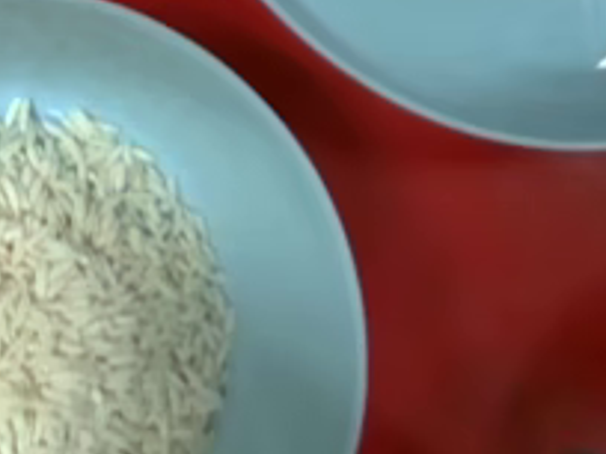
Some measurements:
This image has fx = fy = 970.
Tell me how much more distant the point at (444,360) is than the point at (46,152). ~1.5 inches
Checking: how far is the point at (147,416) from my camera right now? ~7.2 inches
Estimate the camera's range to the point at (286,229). ~6.5 inches
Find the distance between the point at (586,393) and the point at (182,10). ~4.8 inches
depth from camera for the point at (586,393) ~8.9 inches
